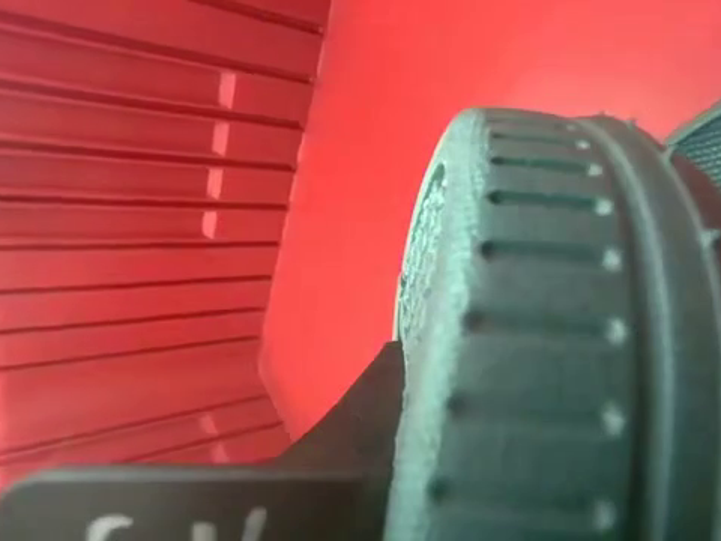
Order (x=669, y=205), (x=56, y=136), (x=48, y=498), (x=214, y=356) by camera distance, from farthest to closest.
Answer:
(x=214, y=356) > (x=56, y=136) > (x=669, y=205) > (x=48, y=498)

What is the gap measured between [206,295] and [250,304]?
0.125 feet

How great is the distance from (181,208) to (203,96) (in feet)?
0.253

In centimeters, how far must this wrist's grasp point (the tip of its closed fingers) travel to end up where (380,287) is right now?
18.1

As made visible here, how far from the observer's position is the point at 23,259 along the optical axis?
12.43 inches

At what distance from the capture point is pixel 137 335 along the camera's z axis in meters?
0.383

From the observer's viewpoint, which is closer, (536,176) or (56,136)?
(536,176)

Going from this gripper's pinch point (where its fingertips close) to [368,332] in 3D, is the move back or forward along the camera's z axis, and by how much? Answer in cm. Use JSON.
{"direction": "forward", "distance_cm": 19.5}

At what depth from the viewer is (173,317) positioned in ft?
1.271

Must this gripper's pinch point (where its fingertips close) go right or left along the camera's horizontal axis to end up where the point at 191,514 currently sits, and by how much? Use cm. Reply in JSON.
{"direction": "left", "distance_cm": 3.1}

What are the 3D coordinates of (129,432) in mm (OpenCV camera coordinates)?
(-175, 123, 381)

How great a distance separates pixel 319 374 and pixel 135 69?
0.747 ft

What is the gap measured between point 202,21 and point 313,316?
0.658 feet

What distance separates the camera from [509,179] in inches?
2.44

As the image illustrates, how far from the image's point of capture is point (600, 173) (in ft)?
0.209

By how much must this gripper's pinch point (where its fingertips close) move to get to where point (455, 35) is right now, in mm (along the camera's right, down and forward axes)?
(27, -130, 119)

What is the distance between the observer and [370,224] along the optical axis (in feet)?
0.965

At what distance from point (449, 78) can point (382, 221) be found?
8.8 cm

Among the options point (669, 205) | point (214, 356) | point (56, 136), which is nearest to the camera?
point (669, 205)

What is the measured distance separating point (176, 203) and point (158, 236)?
0.028 meters

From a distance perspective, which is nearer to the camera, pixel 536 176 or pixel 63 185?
pixel 536 176

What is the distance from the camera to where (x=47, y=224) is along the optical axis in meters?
0.311

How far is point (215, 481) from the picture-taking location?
3.5 cm

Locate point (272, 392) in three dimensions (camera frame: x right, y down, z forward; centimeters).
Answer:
(-7.6, 10.7, 43.1)

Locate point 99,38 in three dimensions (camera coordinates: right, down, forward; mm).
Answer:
(-140, -125, 271)

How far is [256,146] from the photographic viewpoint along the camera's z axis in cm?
34.4
